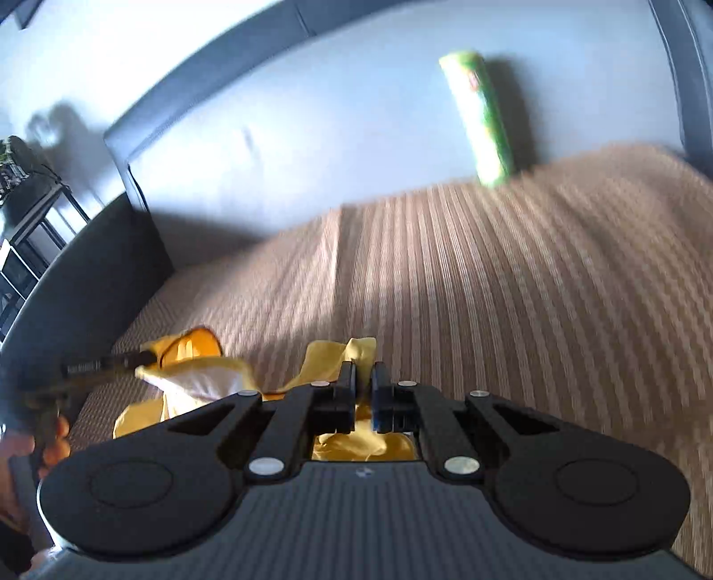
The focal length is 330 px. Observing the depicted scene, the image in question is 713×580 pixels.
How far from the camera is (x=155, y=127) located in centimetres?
56.0

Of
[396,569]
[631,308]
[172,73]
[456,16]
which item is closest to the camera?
[396,569]

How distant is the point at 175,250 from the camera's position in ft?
2.427

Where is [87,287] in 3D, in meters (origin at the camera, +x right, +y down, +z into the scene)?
(-0.599, -0.012, 0.554)

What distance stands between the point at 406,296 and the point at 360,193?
292 millimetres

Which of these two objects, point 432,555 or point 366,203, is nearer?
point 432,555

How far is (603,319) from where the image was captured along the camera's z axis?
0.236 metres

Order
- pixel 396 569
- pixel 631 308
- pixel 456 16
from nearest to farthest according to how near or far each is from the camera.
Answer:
pixel 396 569 → pixel 631 308 → pixel 456 16

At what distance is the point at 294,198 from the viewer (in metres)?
0.609

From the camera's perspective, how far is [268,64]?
1.522ft

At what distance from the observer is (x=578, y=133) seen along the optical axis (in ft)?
1.435

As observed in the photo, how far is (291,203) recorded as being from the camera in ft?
2.017

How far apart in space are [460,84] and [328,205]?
31.9 cm

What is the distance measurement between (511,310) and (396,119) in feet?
1.221

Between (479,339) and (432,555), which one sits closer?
(432,555)

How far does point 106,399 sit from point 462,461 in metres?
0.644

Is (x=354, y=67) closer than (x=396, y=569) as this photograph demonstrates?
No

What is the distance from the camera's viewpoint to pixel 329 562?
0.116ft

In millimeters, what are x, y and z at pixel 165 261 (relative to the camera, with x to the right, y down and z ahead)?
(-485, -78, 730)

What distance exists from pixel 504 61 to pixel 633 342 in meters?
0.454

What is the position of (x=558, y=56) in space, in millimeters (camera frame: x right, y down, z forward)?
(322, -384, 370)

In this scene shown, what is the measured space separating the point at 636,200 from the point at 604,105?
23.4cm

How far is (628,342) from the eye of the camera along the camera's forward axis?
0.686 ft
